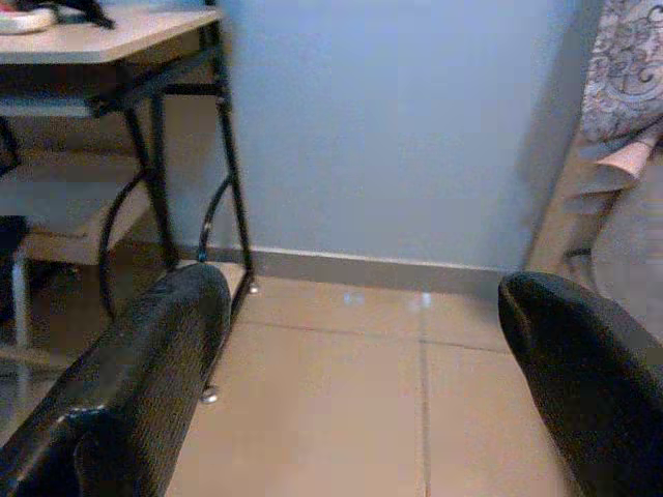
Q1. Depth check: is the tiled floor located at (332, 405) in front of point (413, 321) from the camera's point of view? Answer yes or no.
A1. Yes.

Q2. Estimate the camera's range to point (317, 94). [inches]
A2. 34.6 in.

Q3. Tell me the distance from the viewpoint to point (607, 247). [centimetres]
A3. 79.3 cm.

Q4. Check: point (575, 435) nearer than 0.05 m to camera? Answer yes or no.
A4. No.

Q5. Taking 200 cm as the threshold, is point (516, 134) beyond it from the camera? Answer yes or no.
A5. No.

